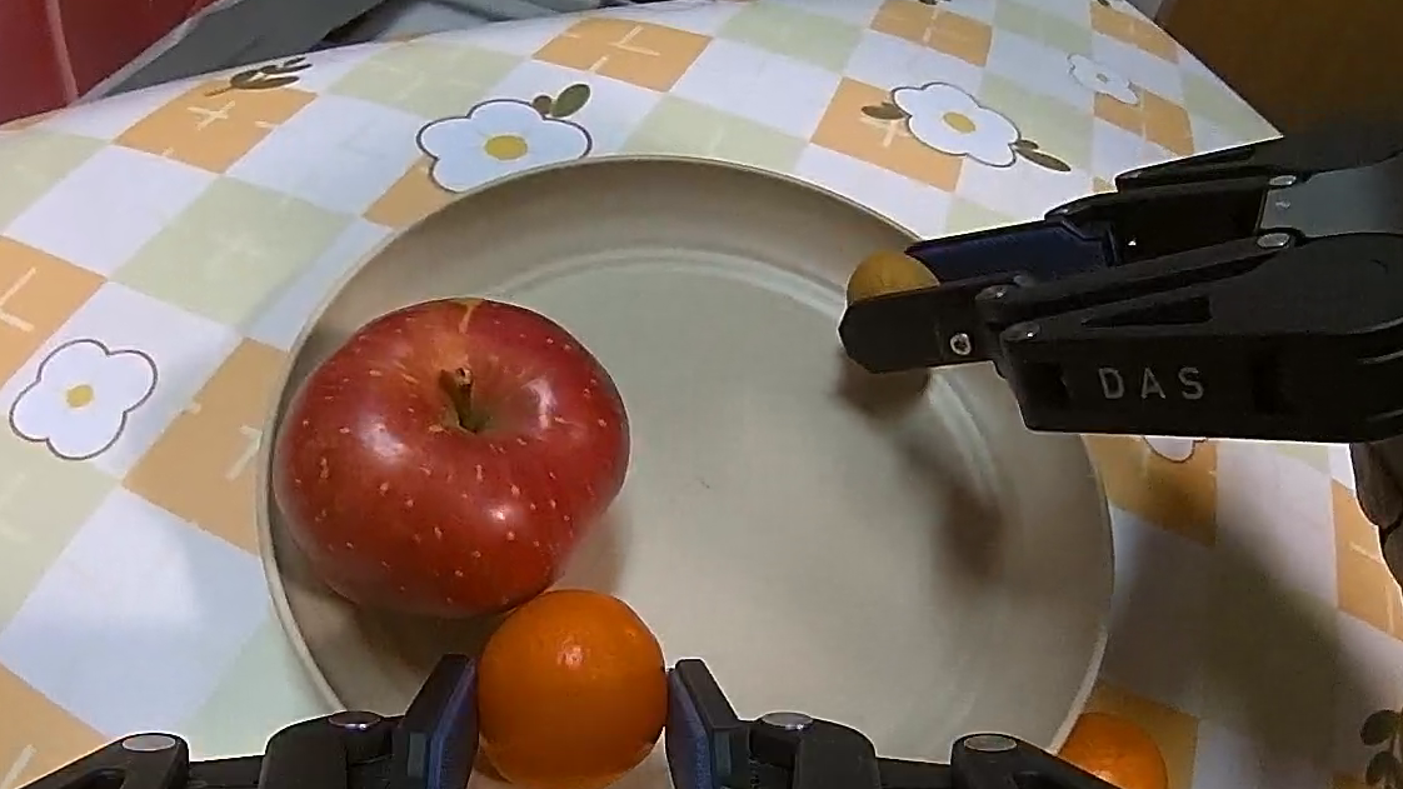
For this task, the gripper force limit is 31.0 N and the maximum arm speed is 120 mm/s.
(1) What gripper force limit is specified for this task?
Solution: 31.0 N
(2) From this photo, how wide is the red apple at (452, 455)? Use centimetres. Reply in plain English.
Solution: roughly 5.8 cm
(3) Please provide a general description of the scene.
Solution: Two black grippers are working above a table covered with a checked, floral cloth. One holds an orange fruit near a large red apple on a cream plate, while the other holds a small yellow-brown item over the plate. Another orange fruit lies near the lower right edge of the plate.
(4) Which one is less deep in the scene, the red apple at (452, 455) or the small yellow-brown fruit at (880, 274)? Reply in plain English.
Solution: The red apple, I think.
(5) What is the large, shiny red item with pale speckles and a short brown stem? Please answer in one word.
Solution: Apple
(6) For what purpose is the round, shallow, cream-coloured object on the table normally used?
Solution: Serving or holding food
